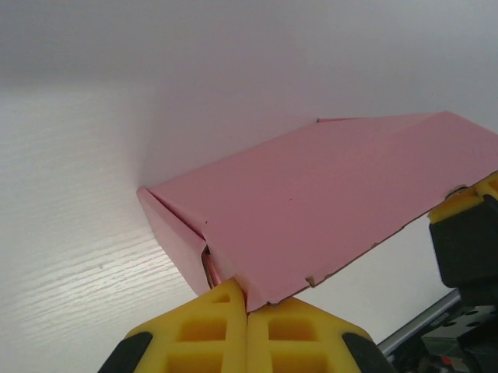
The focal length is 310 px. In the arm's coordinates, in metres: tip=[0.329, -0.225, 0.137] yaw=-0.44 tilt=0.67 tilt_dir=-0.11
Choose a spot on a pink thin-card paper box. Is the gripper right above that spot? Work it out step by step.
Pink thin-card paper box: at (327, 194)
Where the gripper would land: (208, 263)
Error right in the image ≈ 0.035 m
Error up in the image ≈ 0.026 m
Image right, in the arm's axes = (cos(yaw), sin(yaw)) = (cos(-0.44), sin(-0.44)) = (0.905, -0.426)
Image up, in the arm's axes = (-sin(yaw), cos(yaw)) = (0.426, 0.905)
Move = error right * image right + error up * image up = 0.035 * (0.905, -0.426) + 0.026 * (0.426, 0.905) = (0.043, 0.009) m
Target = tip + move = (0.329, -0.225) + (0.043, 0.009) = (0.372, -0.216) m
Length of the move = sqrt(0.043^2 + 0.009^2) = 0.044 m
Lined up (within 0.02 m)? 0.044 >= 0.02, so no
